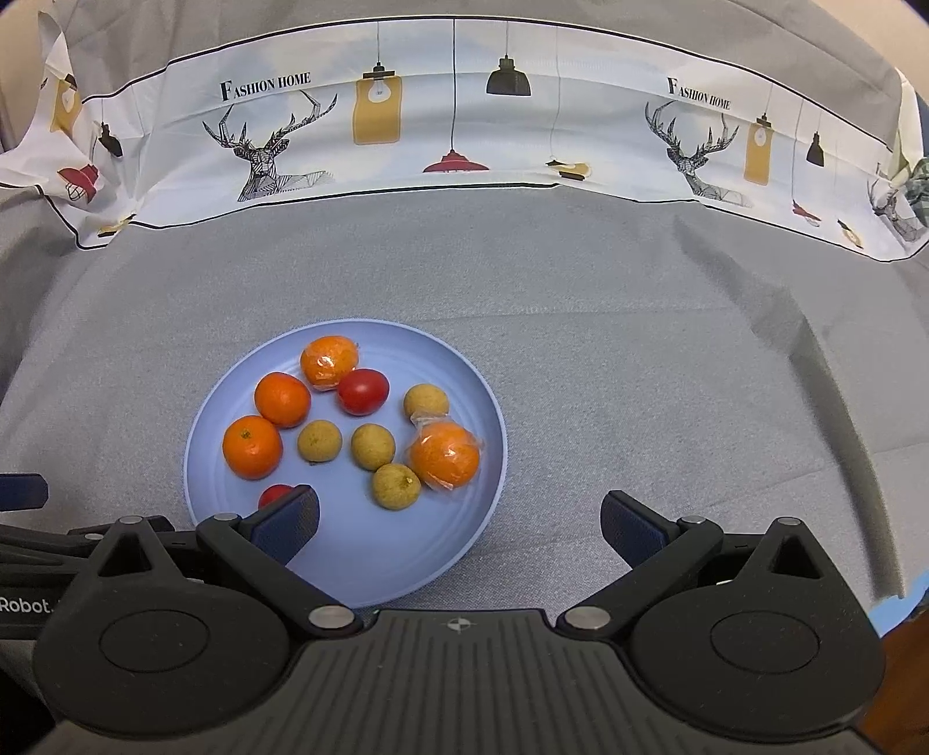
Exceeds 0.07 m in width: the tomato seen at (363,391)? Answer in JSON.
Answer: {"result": false}
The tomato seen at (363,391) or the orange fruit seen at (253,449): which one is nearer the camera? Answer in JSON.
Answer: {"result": "orange fruit"}
